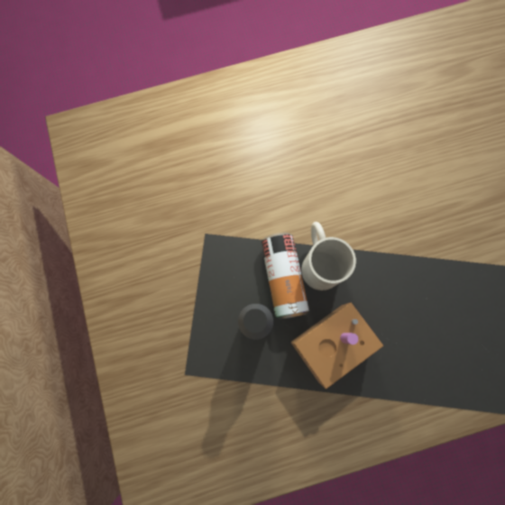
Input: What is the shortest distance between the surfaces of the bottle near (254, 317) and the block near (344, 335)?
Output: 4.0 centimeters.
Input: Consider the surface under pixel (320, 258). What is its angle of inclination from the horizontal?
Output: 1°.
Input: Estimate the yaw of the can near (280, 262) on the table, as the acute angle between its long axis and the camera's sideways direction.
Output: 80°.
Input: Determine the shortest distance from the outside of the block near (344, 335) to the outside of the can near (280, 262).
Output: 2.2 centimeters.
